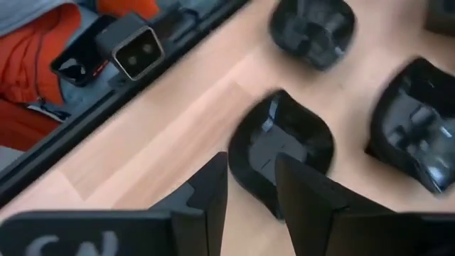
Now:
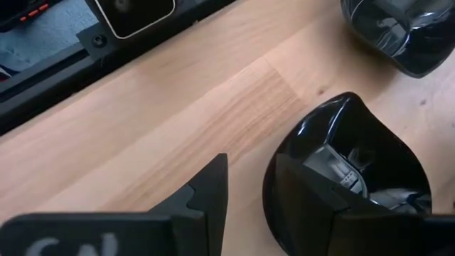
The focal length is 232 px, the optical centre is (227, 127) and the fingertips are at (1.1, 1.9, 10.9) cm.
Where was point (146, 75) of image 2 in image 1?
[151, 99]
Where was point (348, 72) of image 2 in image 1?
[287, 75]
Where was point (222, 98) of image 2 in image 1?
[201, 107]
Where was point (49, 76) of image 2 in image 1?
[93, 111]
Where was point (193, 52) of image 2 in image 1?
[180, 79]
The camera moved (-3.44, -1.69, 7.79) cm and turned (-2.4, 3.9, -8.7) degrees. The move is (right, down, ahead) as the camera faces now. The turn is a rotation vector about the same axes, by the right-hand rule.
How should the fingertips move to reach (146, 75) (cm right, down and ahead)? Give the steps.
Match in image 1: (151, 99)
Lens distortion: small
Without the rotation = (151, 99) rotated by (2.4, -3.9, 8.7) degrees = (139, 76)
Disparity in x = 139 − 146 = -7 px, too small to triangulate
Depth by eye ≈ 15.5 cm
Right of the camera = (x − centre x) × depth / focal length = (146 − 227) × 15.5 / 232 = -5.4 cm
Down from the camera = (y − centre y) × depth / focal length = (75 − 127) × 15.5 / 232 = -3.5 cm
Offset = (right, down, depth) − fingertips = (-5.4, -3.5, 15.5) − (1.1, 1.9, 10.9) = (-6.5, -5.4, 4.6) cm
Between the fingers? no
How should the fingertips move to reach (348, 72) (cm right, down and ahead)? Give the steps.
Match in image 1: (287, 75)
Lens distortion: small
Without the rotation = (287, 75) rotated by (2.4, -3.9, 8.7) degrees = (279, 74)
Disparity in x = 279 − 348 = -69 px
Pixels from centre = 279 − 227 = 52 px
Depth = (focal length × move right − pixels from centre × move ahead) / disparity = (232 × (-3.44) − 52 × 7.79) / (-69) = (-798.08 − 405.08) / (-69) = -1203.16 / (-69) = 17.4 cm
Right of the camera = (x − centre x) × depth / focal length = (348 − 227) × 17.4 / 232 = 9.1 cm
Down from the camera = (y − centre y) × depth / focal length = (72 − 127) × 17.4 / 232 = -4.1 cm
Offset = (right, down, depth) − fingertips = (9.1, -4.1, 17.4) − (1.1, 1.9, 10.9) = (8.0, -6.0, 6.5) cm
Between the fingers? no
